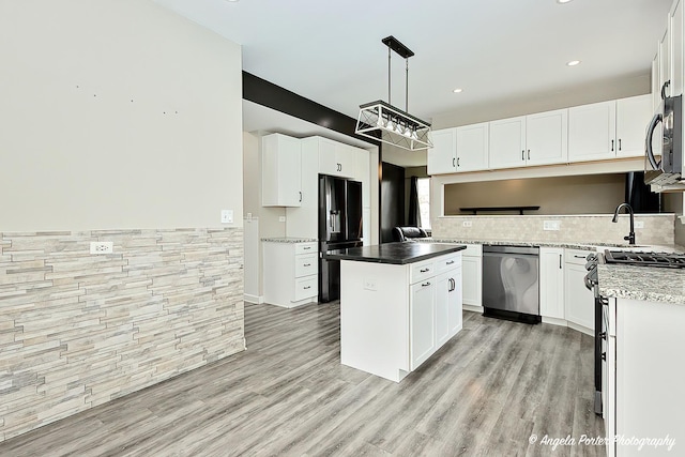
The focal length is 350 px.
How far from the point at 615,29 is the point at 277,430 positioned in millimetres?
3982

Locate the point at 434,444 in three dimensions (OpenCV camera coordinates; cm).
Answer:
(48, 114, 186)

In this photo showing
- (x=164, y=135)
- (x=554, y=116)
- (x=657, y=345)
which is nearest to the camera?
(x=657, y=345)

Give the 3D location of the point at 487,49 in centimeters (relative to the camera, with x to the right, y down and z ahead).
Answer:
(135, -167, 328)

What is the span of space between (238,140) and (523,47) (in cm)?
275

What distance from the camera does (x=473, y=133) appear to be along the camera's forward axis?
4668mm

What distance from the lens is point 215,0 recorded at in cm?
254

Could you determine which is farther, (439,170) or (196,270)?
(439,170)

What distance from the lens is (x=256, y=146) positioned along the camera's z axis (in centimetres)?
507

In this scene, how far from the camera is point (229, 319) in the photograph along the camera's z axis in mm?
3090

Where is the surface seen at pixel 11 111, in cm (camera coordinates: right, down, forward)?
(-184, -65, 195)

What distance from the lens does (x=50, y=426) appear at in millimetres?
2057

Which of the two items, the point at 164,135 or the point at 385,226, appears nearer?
the point at 164,135

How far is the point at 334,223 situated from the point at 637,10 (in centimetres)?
376

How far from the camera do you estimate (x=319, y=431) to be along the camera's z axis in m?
1.97

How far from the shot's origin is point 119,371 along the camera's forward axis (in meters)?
2.38

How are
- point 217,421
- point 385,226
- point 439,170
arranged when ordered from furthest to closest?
point 385,226
point 439,170
point 217,421

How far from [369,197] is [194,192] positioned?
362cm

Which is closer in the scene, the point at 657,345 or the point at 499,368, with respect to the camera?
the point at 657,345

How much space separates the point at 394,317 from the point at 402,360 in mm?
309

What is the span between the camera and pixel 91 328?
2.25 m

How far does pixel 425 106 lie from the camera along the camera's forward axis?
493 centimetres

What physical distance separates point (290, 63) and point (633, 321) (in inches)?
135
